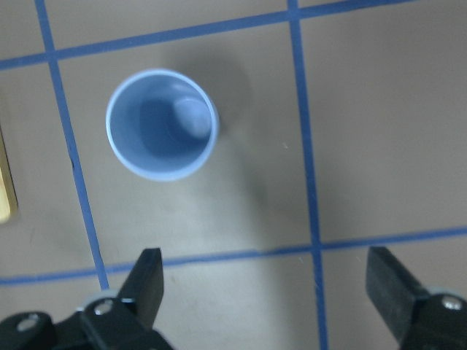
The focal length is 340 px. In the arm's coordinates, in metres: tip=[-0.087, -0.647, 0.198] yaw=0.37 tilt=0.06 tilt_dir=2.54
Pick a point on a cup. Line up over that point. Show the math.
Cup: at (161, 118)
Going straight down, the gripper lands at: (261, 180)
Offset right in the picture ≈ -0.099 m
Offset up in the picture ≈ 0.065 m
Picture right, in the arm's axes = (cos(yaw), sin(yaw)) = (cos(0.37), sin(0.37)) = (0.932, 0.362)
Picture up, in the arm's axes = (-sin(yaw), cos(yaw)) = (-0.362, 0.932)
Move = offset right × picture right + offset up × picture up = -0.099 × (0.932, 0.362) + 0.065 × (-0.362, 0.932) = (-0.116, 0.025) m
Target = tip + move = (-0.087, -0.647) + (-0.116, 0.025) = (-0.203, -0.622) m
Length of the move = √((-0.116)² + 0.025²) = 0.119 m
Already lined up (within 0.02 m)? 0.119 ≥ 0.02, so no
